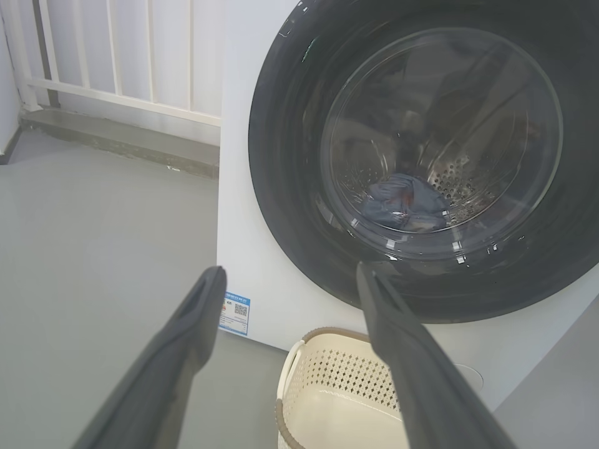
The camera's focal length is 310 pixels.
### What's the range from the camera to the washing machine at (269, 312) (centimetres)? Digits only.
59.1

### Does the white railing at (119, 62) lie farther from the camera than the clothes at (402, 202)? Return a boolean.
true

### What is the distance between the low step at (119, 140) and the point at (433, 281), measured point to point (centimetres)? Digits only.
146.5

### What's the camera depth reading for the point at (357, 63) (centimetres)? Digits only.
38.1

### Please tell me whether the point at (19, 151) or the point at (189, 247) is farther from the camera.
point at (19, 151)

### Where along the depth axis is the low step at (119, 140), counting from the camera (centimetres)? Digits only.
138.8

### The point at (125, 144) — depth (centimetres)? Digits only.
139.2

